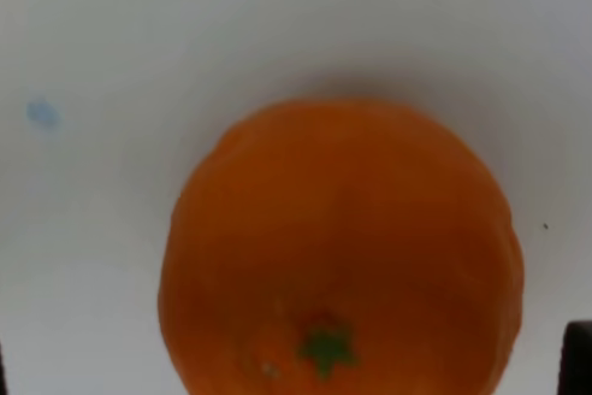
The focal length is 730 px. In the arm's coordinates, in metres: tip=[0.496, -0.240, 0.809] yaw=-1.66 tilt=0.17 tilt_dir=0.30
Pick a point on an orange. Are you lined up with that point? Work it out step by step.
Orange: at (343, 276)
Where the gripper would land: (276, 328)
Error right in the picture ≈ 0.012 m
Error up in the picture ≈ 0.010 m
Picture right, in the arm's axes = (cos(yaw), sin(yaw)) = (cos(-1.66), sin(-1.66)) = (-0.089, -0.996)
Picture up, in the arm's axes = (-sin(yaw), cos(yaw)) = (0.996, -0.089)
Move = error right * picture right + error up * picture up = 0.012 * (-0.089, -0.996) + 0.010 * (0.996, -0.089) = (0.009, -0.013) m
Goal = tip + move = (0.496, -0.240) + (0.009, -0.013) = (0.505, -0.253) m
Length of the move = sqrt(0.009^2 + (-0.013)^2) = 0.016 m
Lined up (within 0.02 m)? 0.016 < 0.02, so yes
